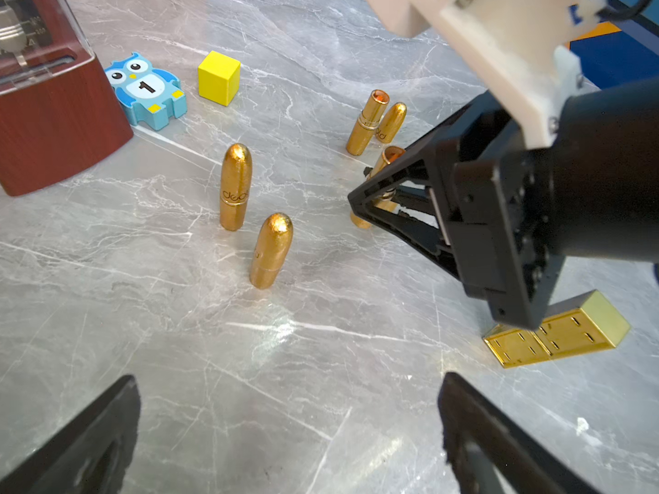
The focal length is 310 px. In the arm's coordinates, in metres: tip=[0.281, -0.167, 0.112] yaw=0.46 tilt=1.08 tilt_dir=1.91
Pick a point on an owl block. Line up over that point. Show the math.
Owl block: pixel (145, 88)
Where the gripper would land: (253, 412)
Gap right in the image: about -0.110 m
Gap up in the image: about 0.217 m
Image right, in the arm's axes = (cos(yaw), sin(yaw)) = (cos(0.46), sin(0.46)) = (0.896, 0.444)
Image up, in the arm's axes = (-sin(yaw), cos(yaw)) = (-0.444, 0.896)
Move = gap right * image right + gap up * image up = -0.110 * (0.896, 0.444) + 0.217 * (-0.444, 0.896) = (-0.195, 0.146) m
New position = tip + move = (0.281, -0.167) + (-0.195, 0.146) = (0.086, -0.021) m
Distance to move = sqrt((-0.195)^2 + 0.146^2) = 0.244 m
Lined up already (within 0.02 m)? 0.244 >= 0.02, so no
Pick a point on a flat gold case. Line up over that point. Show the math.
Flat gold case: pixel (557, 331)
Where the gripper would land: (253, 412)
Gap right in the image: about 0.172 m
Gap up in the image: about 0.038 m
Image right, in the arm's axes = (cos(yaw), sin(yaw)) = (cos(0.46), sin(0.46)) = (0.896, 0.444)
Image up, in the arm's axes = (-sin(yaw), cos(yaw)) = (-0.444, 0.896)
Move = gap right * image right + gap up * image up = 0.172 * (0.896, 0.444) + 0.038 * (-0.444, 0.896) = (0.137, 0.110) m
New position = tip + move = (0.281, -0.167) + (0.137, 0.110) = (0.418, -0.057) m
Distance to move = sqrt(0.137^2 + 0.110^2) = 0.176 m
Lined up already (within 0.02 m)? 0.176 >= 0.02, so no
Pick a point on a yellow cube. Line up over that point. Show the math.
Yellow cube: pixel (218, 78)
Where the gripper would land: (253, 412)
Gap right in the image: about -0.052 m
Gap up in the image: about 0.237 m
Image right, in the arm's axes = (cos(yaw), sin(yaw)) = (cos(0.46), sin(0.46)) = (0.896, 0.444)
Image up, in the arm's axes = (-sin(yaw), cos(yaw)) = (-0.444, 0.896)
Move = gap right * image right + gap up * image up = -0.052 * (0.896, 0.444) + 0.237 * (-0.444, 0.896) = (-0.152, 0.189) m
New position = tip + move = (0.281, -0.167) + (-0.152, 0.189) = (0.129, 0.022) m
Distance to move = sqrt((-0.152)^2 + 0.189^2) = 0.243 m
Lined up already (within 0.02 m)? 0.243 >= 0.02, so no
